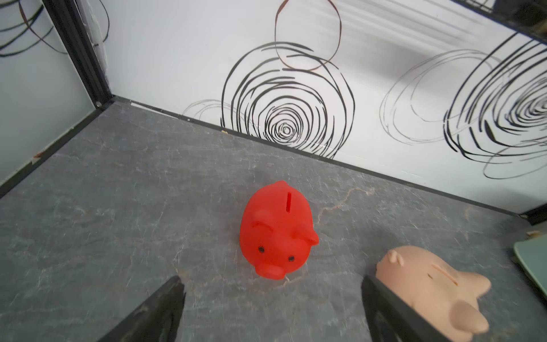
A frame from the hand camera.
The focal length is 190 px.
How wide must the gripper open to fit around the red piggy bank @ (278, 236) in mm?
103 mm.
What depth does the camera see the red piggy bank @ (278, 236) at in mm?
222 mm.
